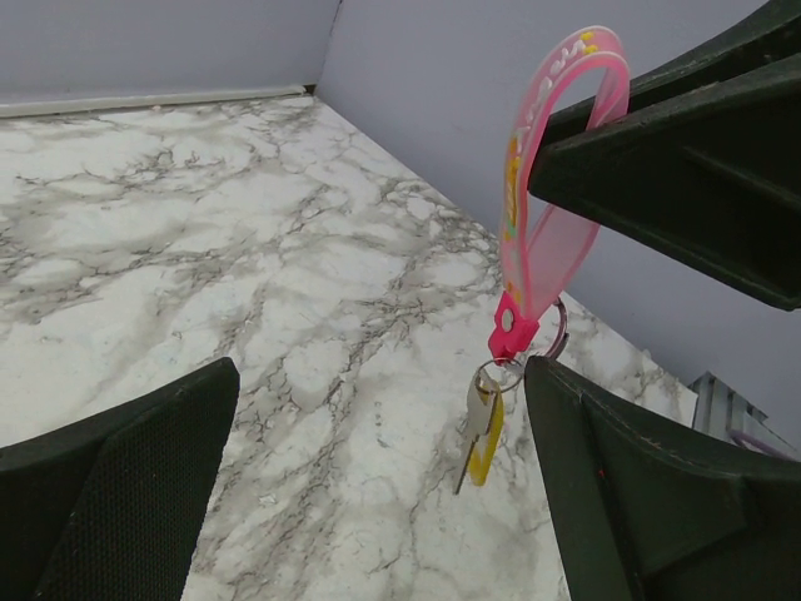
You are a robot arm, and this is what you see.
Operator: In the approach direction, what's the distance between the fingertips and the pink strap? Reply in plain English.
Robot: 2.1 centimeters from the fingertips.
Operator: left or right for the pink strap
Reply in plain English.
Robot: Hmm, right.
